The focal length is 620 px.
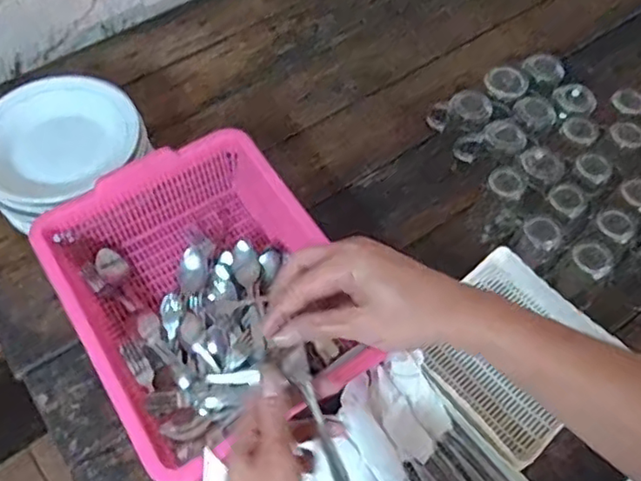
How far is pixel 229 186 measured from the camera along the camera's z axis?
89.6 centimetres

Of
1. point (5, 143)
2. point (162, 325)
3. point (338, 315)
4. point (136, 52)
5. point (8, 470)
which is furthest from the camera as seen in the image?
point (8, 470)

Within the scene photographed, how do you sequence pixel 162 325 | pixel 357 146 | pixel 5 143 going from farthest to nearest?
pixel 357 146 → pixel 5 143 → pixel 162 325

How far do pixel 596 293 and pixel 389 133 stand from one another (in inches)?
16.06

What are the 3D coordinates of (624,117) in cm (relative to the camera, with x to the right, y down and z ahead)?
(45.1, -18.2, 93.3)

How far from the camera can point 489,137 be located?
3.043ft

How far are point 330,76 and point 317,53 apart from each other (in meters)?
0.050

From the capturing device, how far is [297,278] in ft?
1.483

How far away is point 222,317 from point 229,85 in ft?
1.535

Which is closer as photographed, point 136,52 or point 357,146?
point 357,146

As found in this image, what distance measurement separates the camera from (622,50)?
1167 millimetres

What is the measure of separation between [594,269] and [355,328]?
49.9 cm

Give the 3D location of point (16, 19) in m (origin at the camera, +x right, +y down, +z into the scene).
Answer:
(-0.521, -0.378, 1.068)

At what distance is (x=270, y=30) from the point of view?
1.129 m

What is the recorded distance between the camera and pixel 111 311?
831mm

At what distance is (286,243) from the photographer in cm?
85.0

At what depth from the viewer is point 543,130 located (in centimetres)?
94.1

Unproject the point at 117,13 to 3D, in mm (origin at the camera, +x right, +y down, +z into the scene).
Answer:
(-385, -431, 1188)

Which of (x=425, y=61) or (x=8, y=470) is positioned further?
(x=8, y=470)

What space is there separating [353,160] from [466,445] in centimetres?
48.1

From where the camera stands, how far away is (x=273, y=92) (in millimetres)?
1064

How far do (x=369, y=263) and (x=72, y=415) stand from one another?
525 mm
